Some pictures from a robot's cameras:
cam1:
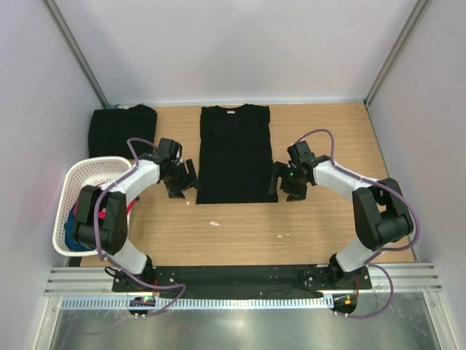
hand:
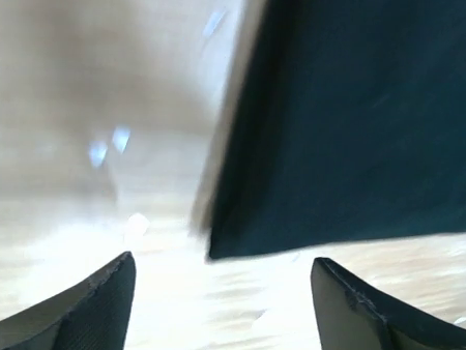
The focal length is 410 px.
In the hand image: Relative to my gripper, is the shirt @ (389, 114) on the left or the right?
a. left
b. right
b
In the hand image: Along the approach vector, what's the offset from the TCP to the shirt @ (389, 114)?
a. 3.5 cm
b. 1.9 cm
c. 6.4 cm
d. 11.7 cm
c
